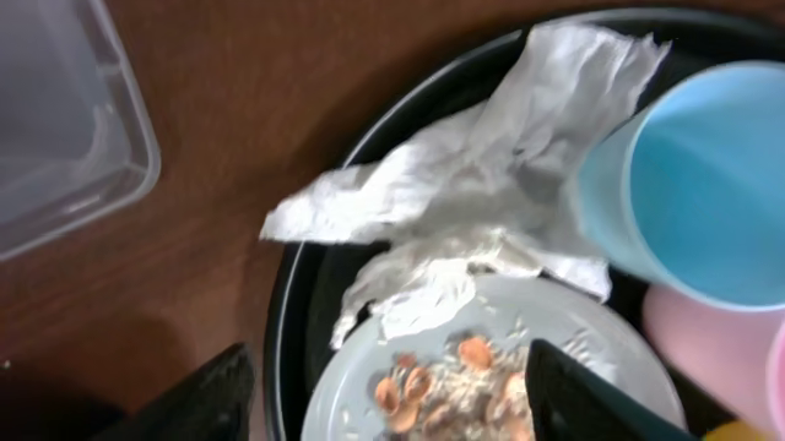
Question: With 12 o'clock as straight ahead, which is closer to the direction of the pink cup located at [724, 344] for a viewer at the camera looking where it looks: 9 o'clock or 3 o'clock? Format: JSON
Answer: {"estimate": "3 o'clock"}

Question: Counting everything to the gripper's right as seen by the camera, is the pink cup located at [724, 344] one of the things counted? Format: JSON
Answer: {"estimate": "yes"}

